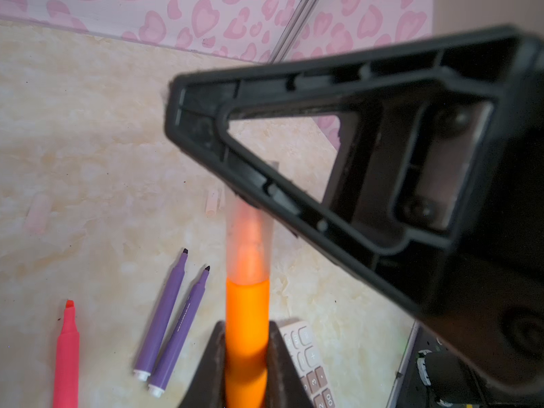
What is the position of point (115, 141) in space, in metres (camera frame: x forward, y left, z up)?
(0.290, 0.217, 0.081)

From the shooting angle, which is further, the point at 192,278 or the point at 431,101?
the point at 192,278

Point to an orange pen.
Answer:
[247,310]

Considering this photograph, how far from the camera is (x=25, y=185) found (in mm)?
206

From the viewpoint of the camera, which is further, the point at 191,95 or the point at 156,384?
the point at 156,384

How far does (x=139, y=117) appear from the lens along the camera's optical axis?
1.096ft

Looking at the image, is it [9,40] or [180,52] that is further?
[180,52]

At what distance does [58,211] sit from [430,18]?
30.33 inches

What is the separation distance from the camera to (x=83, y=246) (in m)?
0.212

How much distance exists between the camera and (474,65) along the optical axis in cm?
5.8

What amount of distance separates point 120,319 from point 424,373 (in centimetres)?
44.6

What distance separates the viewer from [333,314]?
0.367 metres

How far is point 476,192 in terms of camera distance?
0.057 m

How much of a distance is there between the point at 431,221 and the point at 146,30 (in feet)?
1.974

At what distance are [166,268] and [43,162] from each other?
0.582 feet

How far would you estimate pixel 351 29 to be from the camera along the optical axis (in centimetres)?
63.9

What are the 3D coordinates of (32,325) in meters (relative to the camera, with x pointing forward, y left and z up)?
(0.165, 0.199, -0.095)

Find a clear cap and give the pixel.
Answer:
[247, 243]

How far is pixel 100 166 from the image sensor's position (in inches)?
10.29
